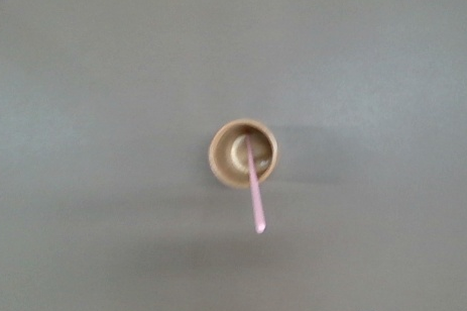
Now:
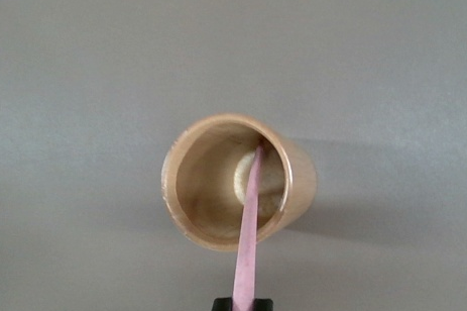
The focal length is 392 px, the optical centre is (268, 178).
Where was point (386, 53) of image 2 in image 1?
[318, 72]
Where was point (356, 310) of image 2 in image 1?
[311, 222]
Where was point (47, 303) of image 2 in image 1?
[109, 246]
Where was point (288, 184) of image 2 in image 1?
[274, 154]
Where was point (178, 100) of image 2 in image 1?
[191, 106]
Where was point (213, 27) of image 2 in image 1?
[210, 58]
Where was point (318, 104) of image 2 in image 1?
[280, 104]
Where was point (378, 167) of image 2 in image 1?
[318, 139]
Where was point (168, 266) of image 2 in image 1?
[194, 211]
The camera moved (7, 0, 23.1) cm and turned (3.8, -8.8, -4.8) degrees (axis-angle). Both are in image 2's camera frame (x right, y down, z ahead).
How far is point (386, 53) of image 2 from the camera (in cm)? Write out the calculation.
Same point in image 1: (318, 72)
Lens distortion: small
Corrected for the turn = (318, 72) rotated by (-3.8, 8.8, 4.8) degrees = (387, 104)
Parallax in y = 104 - 53 = 51 px
Pixels from centre = 104 - 178 = -74 px
Depth = (focal length * move down - pixels from centre * move ahead) / parallax = (392 * 0 - (-74) * 23.1) / 51 = (0 - (-1709.4)) / 51 = 1709.4 / 51 = 33.5 cm
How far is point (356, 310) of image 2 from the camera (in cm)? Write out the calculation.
Same point in image 1: (311, 222)
Lens distortion: small
Corrected for the turn = (311, 222) rotated by (-3.8, 8.8, 4.8) degrees = (369, 256)
Parallax in y = 256 - 310 = -54 px
Pixels from centre = 256 - 178 = 78 px
Depth = (focal length * move down - pixels from centre * move ahead) / parallax = (392 * 0 - 78 * 23.1) / (-54) = (0 - 1801.8) / (-54) = -1801.8 / (-54) = 33.4 cm
